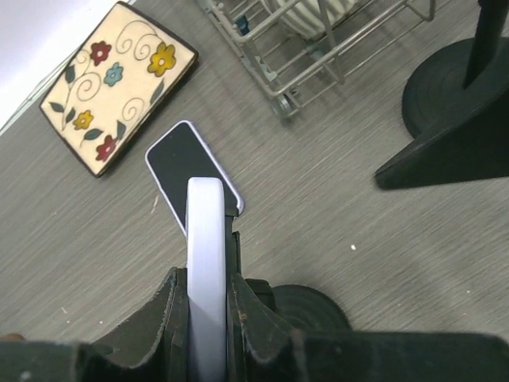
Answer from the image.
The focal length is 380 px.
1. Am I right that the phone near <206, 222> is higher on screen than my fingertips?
Yes.
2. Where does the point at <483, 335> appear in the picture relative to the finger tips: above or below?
Below.
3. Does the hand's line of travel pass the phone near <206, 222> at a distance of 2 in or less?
Yes.
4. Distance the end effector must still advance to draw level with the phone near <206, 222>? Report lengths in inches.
0.2
